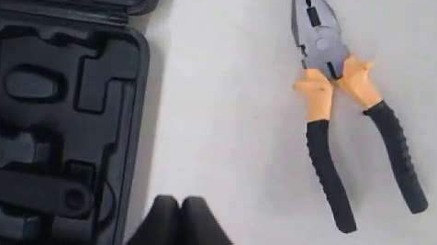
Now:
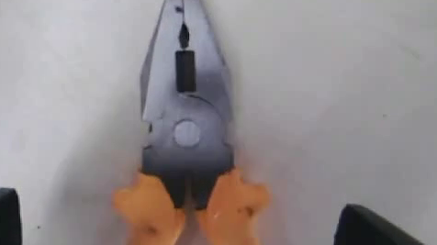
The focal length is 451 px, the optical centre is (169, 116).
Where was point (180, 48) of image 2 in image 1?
[308, 7]
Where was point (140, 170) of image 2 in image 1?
[305, 68]
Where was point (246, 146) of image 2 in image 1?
[351, 46]
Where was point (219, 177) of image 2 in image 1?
[345, 60]
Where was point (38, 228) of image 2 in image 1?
[256, 118]
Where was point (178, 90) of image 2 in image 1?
[312, 26]
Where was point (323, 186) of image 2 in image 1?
[395, 54]
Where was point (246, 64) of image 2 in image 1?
[339, 7]
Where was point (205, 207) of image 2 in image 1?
[342, 75]
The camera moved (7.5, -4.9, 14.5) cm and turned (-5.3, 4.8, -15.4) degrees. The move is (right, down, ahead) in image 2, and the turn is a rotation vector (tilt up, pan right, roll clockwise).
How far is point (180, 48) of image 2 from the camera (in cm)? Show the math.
Match in image 1: (308, 7)
Lens distortion: small
Without the rotation = (308, 7) rotated by (5.3, -4.8, 15.4) degrees = (300, 2)
Parallax in x = 300 - 180 = 120 px
Pixels from centre = 300 - 169 = 131 px
Depth = (focal length * move right - pixels from centre * move ahead) / parallax = (451 * 7.5 - 131 * 14.5) / 120 = (3382.5 - 1899.5) / 120 = 1483 / 120 = 12.4 cm
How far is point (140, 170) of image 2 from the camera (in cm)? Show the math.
Match in image 1: (305, 68)
Lens distortion: small
Without the rotation = (305, 68) rotated by (5.3, -4.8, 15.4) degrees = (280, 60)
Parallax in x = 280 - 140 = 140 px
Pixels from centre = 280 - 169 = 111 px
Depth = (focal length * move right - pixels from centre * move ahead) / parallax = (451 * 7.5 - 111 * 14.5) / 140 = (3382.5 - 1609.5) / 140 = 1773 / 140 = 12.7 cm
